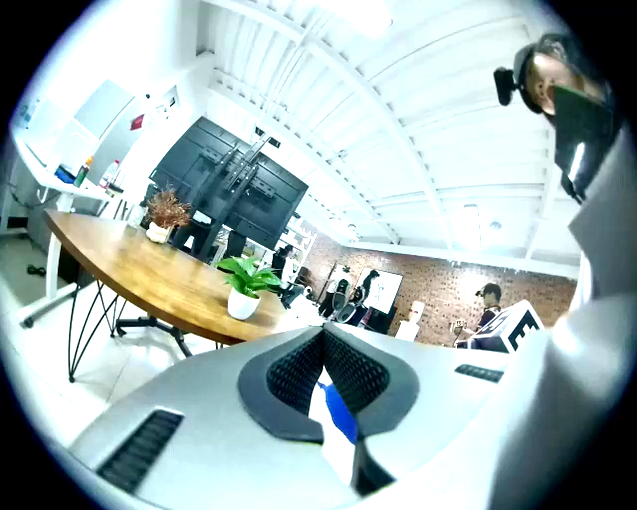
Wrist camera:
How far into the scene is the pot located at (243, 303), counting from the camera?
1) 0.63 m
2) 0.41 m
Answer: 2
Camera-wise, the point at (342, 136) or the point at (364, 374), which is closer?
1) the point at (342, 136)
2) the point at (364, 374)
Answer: 2
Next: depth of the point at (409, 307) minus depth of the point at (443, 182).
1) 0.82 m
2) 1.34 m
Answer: 2
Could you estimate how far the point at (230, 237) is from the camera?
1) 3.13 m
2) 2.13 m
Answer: 2
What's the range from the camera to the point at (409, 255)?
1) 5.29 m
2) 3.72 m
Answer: 2
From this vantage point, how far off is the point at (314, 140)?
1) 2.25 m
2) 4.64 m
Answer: 1
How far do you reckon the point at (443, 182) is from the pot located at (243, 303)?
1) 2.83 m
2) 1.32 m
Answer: 1
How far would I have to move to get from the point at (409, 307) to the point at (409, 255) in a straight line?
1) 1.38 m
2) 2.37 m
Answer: 1
